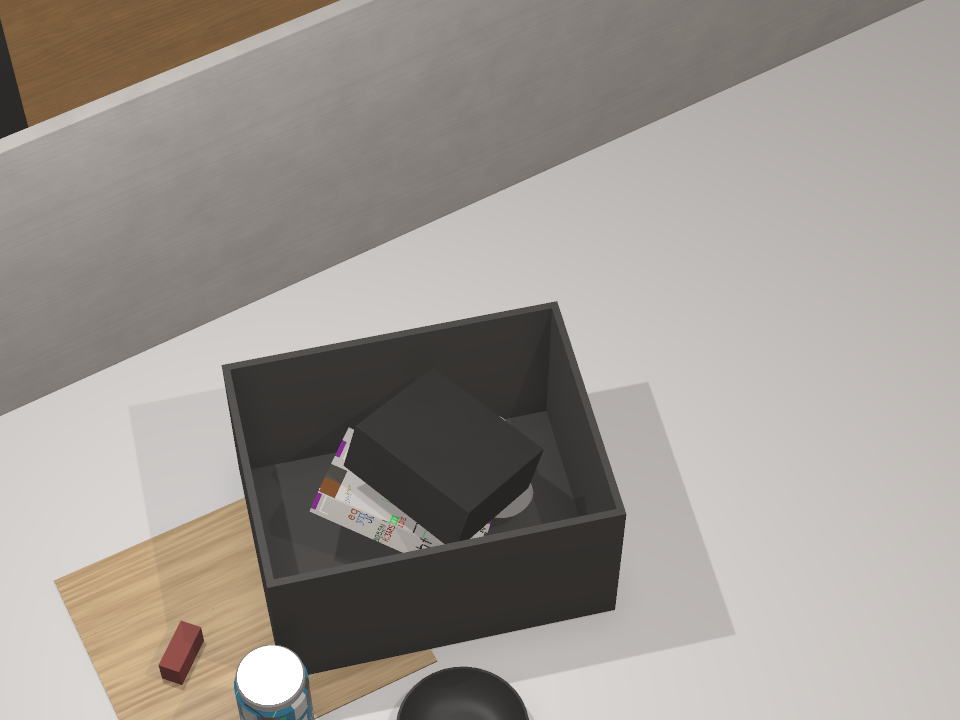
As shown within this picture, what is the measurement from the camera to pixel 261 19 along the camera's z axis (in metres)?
4.344

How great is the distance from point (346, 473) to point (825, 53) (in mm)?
1025

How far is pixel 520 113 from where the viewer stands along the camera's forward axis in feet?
9.269

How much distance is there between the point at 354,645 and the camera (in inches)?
94.31

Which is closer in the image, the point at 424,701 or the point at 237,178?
the point at 424,701

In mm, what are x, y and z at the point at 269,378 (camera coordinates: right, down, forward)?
(-245, 22, 2440)

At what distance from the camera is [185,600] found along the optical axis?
2.483m

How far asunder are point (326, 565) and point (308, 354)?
268 mm

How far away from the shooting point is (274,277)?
9.204 feet

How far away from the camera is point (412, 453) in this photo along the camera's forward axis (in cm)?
234.8

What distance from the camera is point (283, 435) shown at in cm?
254.2

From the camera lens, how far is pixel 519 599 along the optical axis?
2.400 m

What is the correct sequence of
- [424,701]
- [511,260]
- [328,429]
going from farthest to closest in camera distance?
[511,260] > [328,429] > [424,701]

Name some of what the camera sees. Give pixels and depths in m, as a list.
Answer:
- jar [273,685]: 2.257 m

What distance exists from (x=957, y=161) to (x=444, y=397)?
89.8 cm

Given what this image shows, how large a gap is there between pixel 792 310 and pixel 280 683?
0.889 metres

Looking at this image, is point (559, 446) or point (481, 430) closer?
point (481, 430)

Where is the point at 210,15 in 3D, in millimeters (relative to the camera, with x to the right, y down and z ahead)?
(-560, -716, 4350)
